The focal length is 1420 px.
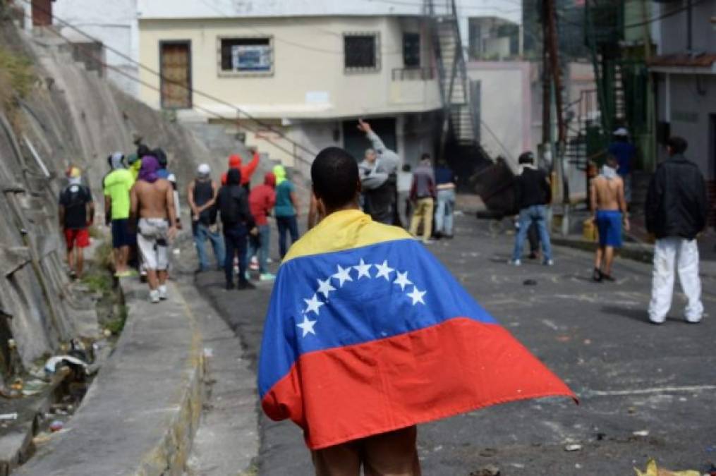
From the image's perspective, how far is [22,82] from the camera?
22375mm

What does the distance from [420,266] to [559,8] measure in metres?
37.3

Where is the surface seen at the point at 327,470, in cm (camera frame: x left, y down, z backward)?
(12, 90, -548)

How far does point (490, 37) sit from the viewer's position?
53.7 m

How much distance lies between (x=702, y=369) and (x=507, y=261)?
37.7 ft

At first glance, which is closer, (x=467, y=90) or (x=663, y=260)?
(x=663, y=260)

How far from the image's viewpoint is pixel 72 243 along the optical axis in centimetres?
1897

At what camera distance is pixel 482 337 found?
5371mm

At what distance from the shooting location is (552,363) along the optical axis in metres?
11.7

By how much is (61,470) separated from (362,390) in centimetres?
221

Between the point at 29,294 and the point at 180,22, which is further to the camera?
the point at 180,22

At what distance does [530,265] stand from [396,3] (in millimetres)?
23733

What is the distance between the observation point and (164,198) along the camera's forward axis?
15445mm

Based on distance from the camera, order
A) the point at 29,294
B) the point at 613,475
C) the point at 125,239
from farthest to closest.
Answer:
the point at 125,239
the point at 29,294
the point at 613,475

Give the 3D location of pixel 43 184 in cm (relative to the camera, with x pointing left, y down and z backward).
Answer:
(433, -74, -1956)

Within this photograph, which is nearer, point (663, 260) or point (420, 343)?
point (420, 343)

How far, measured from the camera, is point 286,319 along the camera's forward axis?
5.42 m

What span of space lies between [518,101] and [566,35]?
27.1 feet

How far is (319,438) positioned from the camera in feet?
17.3

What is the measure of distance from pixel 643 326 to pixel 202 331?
4577 mm

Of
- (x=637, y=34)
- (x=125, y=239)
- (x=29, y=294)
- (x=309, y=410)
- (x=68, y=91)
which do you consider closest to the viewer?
(x=309, y=410)

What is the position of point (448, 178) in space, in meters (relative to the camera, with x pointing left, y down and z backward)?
(-1.82, -1.20, -28.38)

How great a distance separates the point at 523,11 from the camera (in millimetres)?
51719
